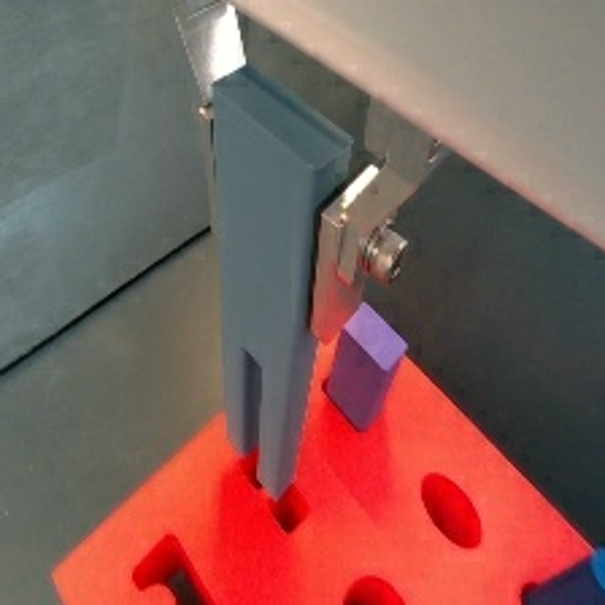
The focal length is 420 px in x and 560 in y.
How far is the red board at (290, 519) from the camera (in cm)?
23.7
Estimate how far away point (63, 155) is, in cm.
34.0
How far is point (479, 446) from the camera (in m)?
0.26
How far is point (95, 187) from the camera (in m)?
0.35
